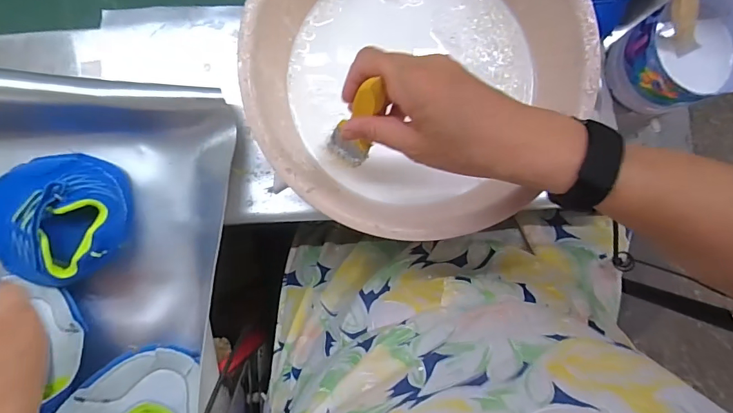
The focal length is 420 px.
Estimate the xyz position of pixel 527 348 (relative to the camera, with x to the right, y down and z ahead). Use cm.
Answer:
(10.8, 9.5, 28.5)

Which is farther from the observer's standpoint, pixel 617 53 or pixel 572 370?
pixel 617 53

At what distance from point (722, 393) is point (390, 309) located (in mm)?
1341

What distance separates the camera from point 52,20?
55.7cm

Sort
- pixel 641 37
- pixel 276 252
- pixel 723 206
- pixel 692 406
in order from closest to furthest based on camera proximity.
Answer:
pixel 692 406, pixel 723 206, pixel 641 37, pixel 276 252

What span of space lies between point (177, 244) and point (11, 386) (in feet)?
0.64

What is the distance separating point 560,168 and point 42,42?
1.953ft

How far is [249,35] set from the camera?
0.37 metres

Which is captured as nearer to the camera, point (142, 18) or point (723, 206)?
point (723, 206)

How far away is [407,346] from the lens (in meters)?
0.32

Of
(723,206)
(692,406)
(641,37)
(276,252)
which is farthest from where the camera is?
(276,252)

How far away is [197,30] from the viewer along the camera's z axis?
0.49 m

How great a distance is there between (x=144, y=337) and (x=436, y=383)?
361 millimetres

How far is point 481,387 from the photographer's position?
24.8 centimetres

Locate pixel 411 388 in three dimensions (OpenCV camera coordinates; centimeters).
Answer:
(2.8, 11.3, 26.8)

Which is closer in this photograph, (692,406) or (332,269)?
(692,406)

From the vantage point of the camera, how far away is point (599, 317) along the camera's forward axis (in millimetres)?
433

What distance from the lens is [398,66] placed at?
0.26 meters

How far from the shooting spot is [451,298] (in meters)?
0.40

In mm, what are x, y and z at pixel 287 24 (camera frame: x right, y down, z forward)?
(-79, -181, 416)

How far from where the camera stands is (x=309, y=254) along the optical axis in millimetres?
548

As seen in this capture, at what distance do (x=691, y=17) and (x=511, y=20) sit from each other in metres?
0.16

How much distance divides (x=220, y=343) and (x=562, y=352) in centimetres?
35.6
